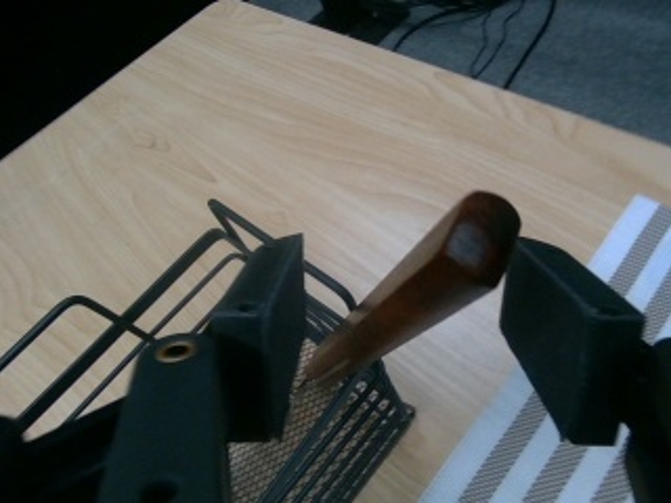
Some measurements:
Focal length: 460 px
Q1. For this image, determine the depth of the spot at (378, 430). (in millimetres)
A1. 225 mm

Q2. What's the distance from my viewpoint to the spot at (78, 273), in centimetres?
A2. 36.2 cm

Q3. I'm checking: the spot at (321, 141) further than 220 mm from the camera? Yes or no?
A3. yes

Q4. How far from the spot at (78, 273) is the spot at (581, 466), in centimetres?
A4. 36.1 cm

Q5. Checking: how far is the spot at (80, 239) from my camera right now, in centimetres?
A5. 38.2 cm

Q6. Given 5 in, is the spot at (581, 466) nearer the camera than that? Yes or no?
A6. no

